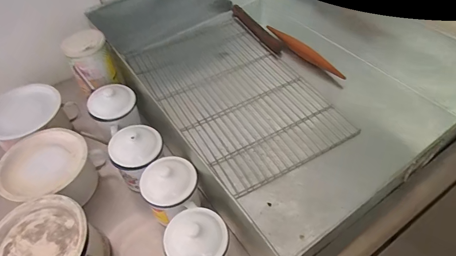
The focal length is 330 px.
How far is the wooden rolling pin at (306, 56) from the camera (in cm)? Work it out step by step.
Edges: (266, 26), (345, 79)
Actual size ≈ 28.6 cm
Apparent size = √((345 − 266)² + (79 − 26)²) = 95 px
Distance from the camera = focal length × actual size / apparent size = 330 × 28.6 / 95 = 99.3 cm
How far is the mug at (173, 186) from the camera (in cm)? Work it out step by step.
Edges: (155, 160), (185, 209)
Actual size ≈ 11.1 cm
Apparent size = √((185 − 155)² + (209 − 160)²) = 57 px
Distance from the camera = focal length × actual size / apparent size = 330 × 11.1 / 57 = 64.3 cm
